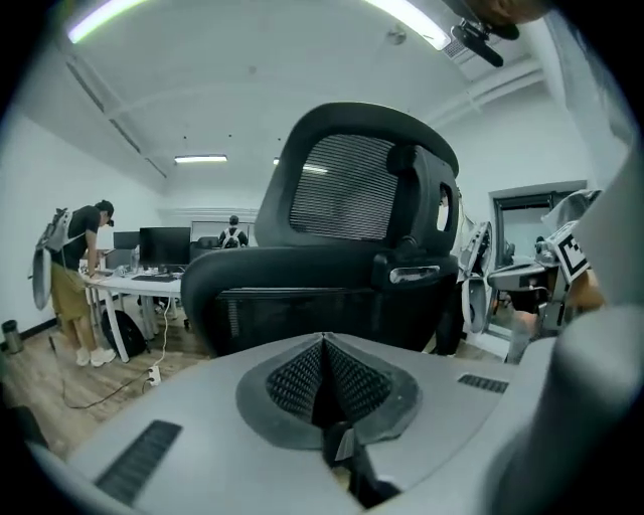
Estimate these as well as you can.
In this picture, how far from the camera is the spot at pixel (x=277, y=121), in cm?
228.8 centimeters.
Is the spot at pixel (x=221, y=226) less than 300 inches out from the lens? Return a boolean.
True
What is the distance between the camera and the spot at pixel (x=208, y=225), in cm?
379.6 centimeters.
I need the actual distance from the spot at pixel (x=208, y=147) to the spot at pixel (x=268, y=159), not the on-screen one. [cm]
151.1 centimeters.
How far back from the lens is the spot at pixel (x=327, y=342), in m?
0.099 meters.
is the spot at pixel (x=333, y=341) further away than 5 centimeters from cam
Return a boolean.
True
